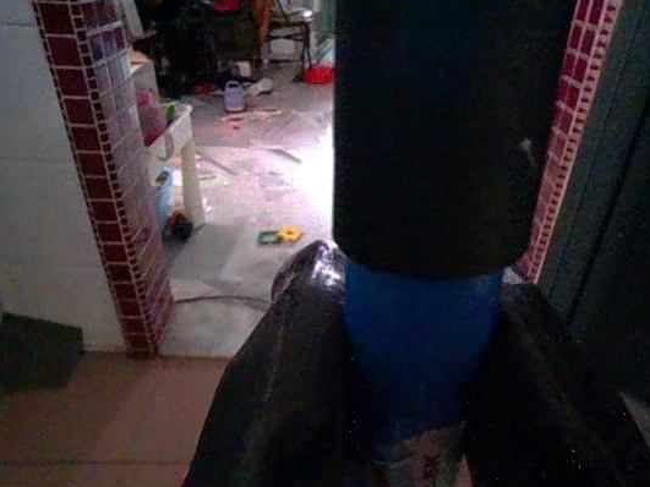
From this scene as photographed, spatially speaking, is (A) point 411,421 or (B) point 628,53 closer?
(A) point 411,421

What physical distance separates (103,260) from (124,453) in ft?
1.28

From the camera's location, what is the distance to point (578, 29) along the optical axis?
0.89m

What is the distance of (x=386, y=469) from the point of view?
0.252 feet

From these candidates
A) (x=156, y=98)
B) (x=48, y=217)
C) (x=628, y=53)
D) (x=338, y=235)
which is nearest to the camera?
(x=338, y=235)

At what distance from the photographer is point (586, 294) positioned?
1077mm

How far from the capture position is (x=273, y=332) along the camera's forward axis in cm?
6.6

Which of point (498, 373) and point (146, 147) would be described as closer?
point (498, 373)

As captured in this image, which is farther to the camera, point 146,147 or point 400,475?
point 146,147

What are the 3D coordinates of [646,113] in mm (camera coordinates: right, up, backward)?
(596, 242, -872)

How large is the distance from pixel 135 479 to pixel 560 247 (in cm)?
96.9

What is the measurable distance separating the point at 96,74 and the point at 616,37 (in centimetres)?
89.6

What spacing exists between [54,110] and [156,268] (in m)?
0.41

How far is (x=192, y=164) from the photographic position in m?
1.57

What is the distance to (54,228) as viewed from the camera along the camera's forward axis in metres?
1.03

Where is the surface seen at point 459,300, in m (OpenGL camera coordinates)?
(0.017, -0.007, -0.061)

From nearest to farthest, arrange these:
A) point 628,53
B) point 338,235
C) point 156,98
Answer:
1. point 338,235
2. point 628,53
3. point 156,98

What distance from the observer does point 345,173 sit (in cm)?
6.1

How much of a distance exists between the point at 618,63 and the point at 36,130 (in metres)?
1.06

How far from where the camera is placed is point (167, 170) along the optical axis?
4.455 ft

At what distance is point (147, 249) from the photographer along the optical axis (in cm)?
112.2

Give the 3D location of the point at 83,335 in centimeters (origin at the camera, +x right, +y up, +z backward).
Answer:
(-56.3, -21.6, -118.1)
